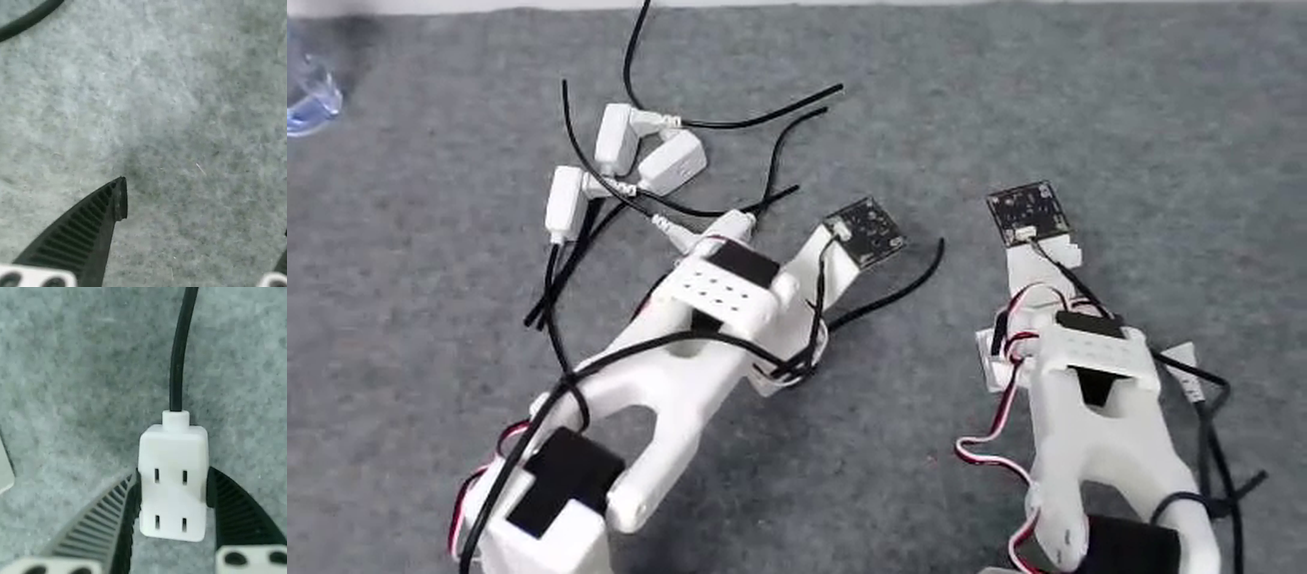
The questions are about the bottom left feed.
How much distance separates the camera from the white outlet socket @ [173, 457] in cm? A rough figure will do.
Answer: 11
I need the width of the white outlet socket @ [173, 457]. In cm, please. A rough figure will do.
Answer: 3
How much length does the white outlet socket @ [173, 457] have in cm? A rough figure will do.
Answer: 6
